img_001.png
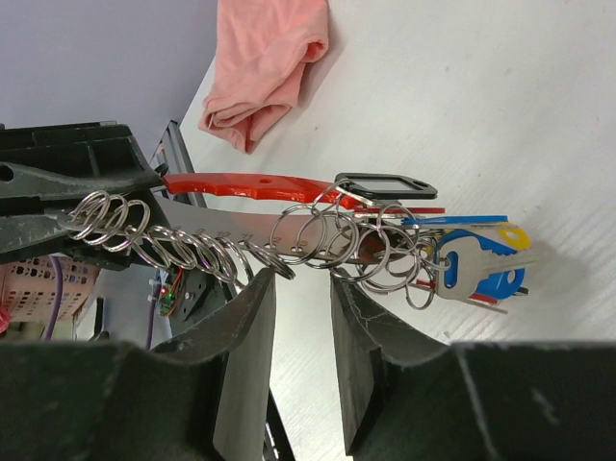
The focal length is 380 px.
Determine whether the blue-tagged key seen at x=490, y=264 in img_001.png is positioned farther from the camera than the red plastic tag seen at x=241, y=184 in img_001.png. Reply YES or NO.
NO.
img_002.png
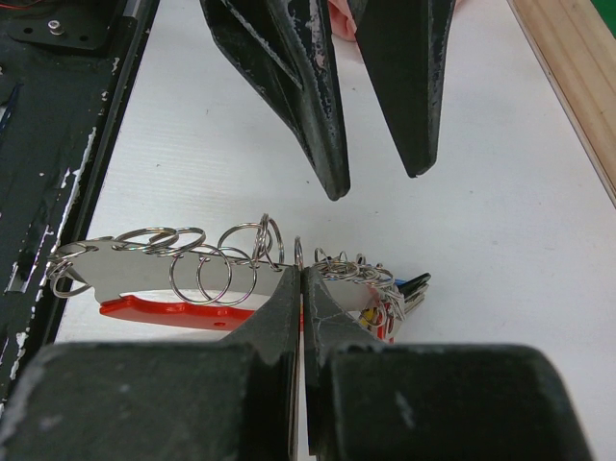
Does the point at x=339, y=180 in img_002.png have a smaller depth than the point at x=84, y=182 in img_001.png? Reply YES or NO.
YES.
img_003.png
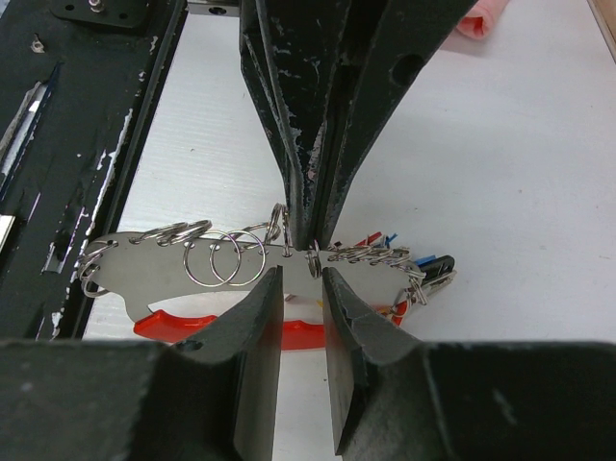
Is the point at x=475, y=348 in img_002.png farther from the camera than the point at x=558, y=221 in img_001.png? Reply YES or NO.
NO.
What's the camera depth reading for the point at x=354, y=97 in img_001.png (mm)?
311 mm.
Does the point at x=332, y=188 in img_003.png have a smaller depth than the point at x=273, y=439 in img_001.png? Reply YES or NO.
YES.
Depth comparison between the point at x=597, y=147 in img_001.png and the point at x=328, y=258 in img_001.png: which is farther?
The point at x=597, y=147 in img_001.png.
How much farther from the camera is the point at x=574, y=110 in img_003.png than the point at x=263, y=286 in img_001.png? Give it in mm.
179 mm.
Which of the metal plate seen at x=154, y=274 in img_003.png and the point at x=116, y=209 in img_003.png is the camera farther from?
The point at x=116, y=209 in img_003.png.
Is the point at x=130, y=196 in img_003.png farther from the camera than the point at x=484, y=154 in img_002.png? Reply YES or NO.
NO.
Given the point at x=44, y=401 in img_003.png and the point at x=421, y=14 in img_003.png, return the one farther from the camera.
The point at x=421, y=14 in img_003.png.
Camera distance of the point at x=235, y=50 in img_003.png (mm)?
290 mm.
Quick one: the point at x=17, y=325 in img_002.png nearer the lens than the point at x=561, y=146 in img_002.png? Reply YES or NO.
YES.
